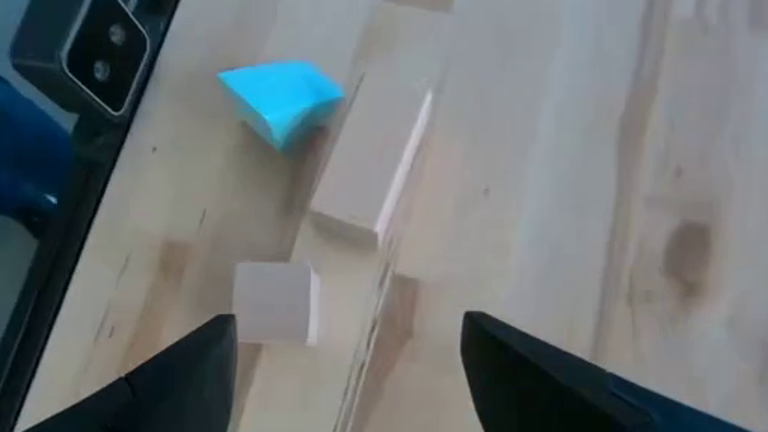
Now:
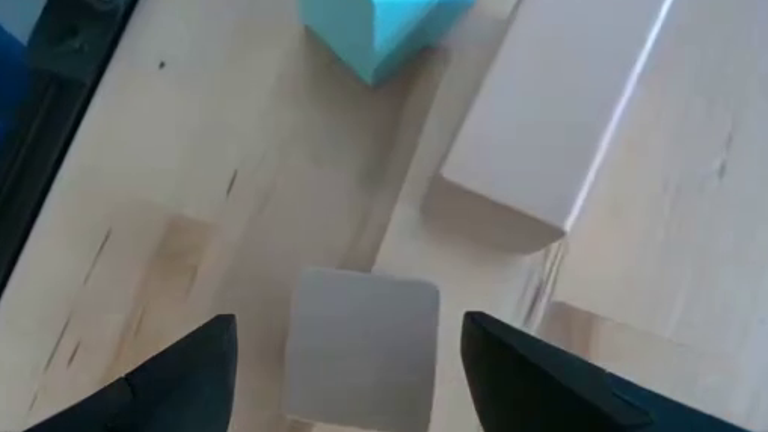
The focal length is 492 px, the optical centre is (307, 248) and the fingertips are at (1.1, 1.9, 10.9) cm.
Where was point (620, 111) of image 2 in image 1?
[407, 159]
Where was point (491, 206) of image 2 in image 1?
[339, 220]
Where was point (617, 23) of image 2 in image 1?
[402, 111]
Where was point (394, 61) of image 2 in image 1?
[292, 139]
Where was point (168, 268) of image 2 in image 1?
[166, 273]
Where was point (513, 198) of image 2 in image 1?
[348, 215]
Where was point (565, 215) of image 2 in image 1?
[374, 222]
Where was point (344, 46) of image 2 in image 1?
[262, 134]
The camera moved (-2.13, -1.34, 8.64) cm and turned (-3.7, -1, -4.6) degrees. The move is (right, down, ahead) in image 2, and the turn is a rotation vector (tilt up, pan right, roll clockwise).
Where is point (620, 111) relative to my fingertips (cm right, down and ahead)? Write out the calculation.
In image 1: (407, 159)
Lens distortion: small
Corrected for the turn = (407, 159) rotated by (3.7, 1, 4.6) degrees = (426, 134)
Shift in x = 426 - 620 = -194 px
Pixels from centre = 426 - 307 = 119 px
Depth = (focal length · move right - pixels from centre · move ahead) / shift = (492 · (-2.13) - 119 · 8.64) / (-194) = (-1047.96 - 1028.16) / (-194) = -2076.12 / (-194) = 10.7 cm
Right of the camera = (x - centre x) · depth / focal length = (620 - 307) · 10.7 / 492 = 6.8 cm
Down from the camera = (y - centre y) · depth / focal length = (111 - 248) · 10.7 / 492 = -3.0 cm
Offset = (right, down, depth) - fingertips = (6.8, -3.0, 10.7) - (1.1, 1.9, 10.9) = (5.7, -4.9, -0.2) cm
Between the fingers? no
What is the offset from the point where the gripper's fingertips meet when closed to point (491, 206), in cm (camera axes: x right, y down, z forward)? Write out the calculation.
In image 1: (339, 220)
Lens distortion: small
Corrected for the turn = (339, 220) rotated by (3.7, 1, 4.6) degrees = (351, 191)
Shift in x = 351 - 491 = -140 px
Pixels from centre = 351 - 307 = 44 px
Depth = (focal length · move right - pixels from centre · move ahead) / shift = (492 · (-2.13) - 44 · 8.64) / (-140) = (-1047.96 - 380.16) / (-140) = -1428.12 / (-140) = 10.2 cm
Right of the camera = (x - centre x) · depth / focal length = (491 - 307) · 10.2 / 492 = 3.8 cm
Down from the camera = (y - centre y) · depth / focal length = (206 - 248) · 10.2 / 492 = -0.9 cm
Offset = (right, down, depth) - fingertips = (3.8, -0.9, 10.2) - (1.1, 1.9, 10.9) = (2.7, -2.8, -0.7) cm
Between the fingers? no
